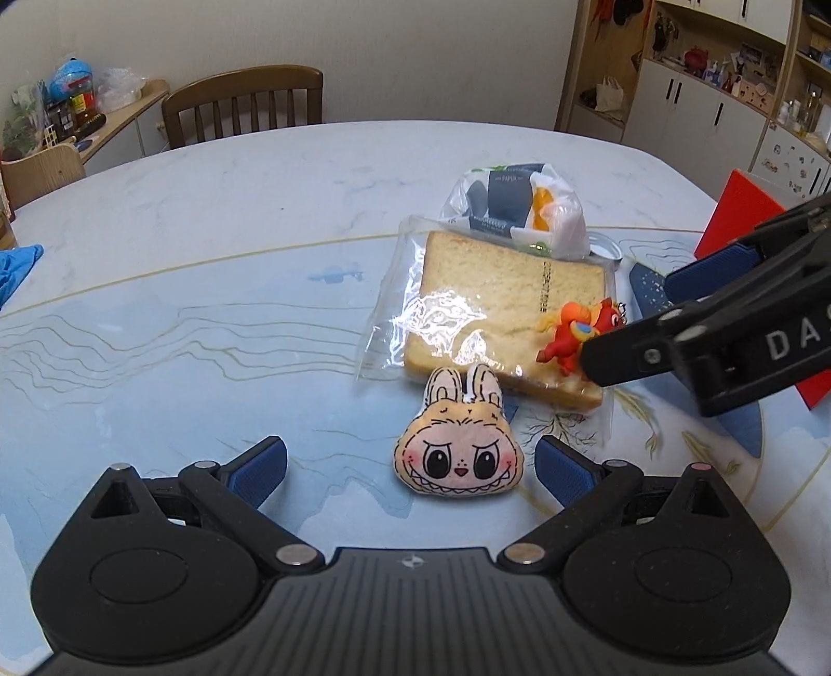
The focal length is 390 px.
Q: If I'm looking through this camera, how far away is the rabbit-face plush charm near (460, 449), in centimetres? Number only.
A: 14.4
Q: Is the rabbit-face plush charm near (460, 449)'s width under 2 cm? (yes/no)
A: no
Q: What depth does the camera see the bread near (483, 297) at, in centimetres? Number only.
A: 18.8
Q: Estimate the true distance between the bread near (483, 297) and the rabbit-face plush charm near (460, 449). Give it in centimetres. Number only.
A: 7.9
